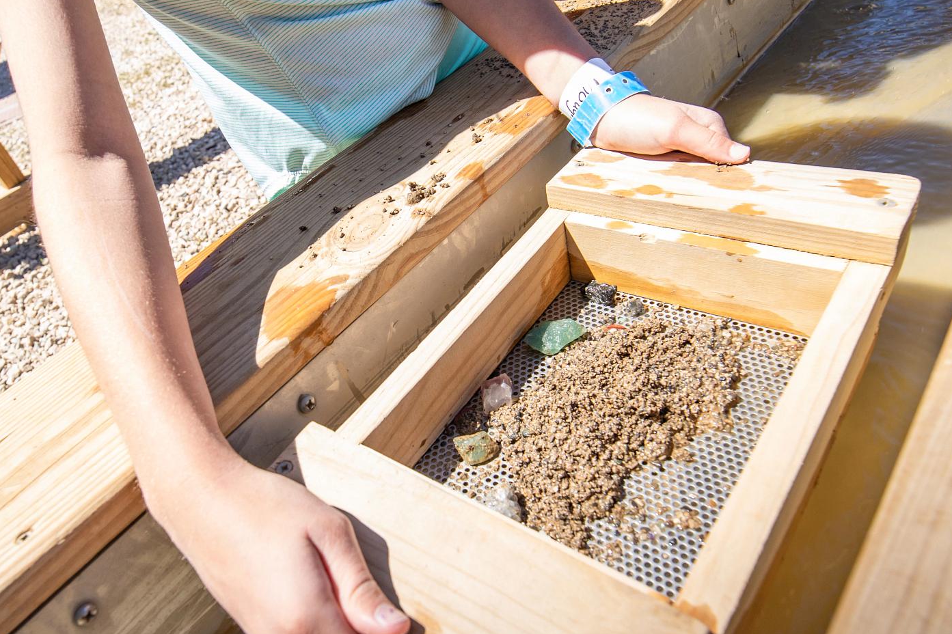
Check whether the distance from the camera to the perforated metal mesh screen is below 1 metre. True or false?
true
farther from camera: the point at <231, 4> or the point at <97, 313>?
point at <231, 4>
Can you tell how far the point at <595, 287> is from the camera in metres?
0.669
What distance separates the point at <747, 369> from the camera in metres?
0.587
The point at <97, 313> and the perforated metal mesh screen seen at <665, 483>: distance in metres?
0.367
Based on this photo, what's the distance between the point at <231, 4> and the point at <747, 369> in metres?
0.491
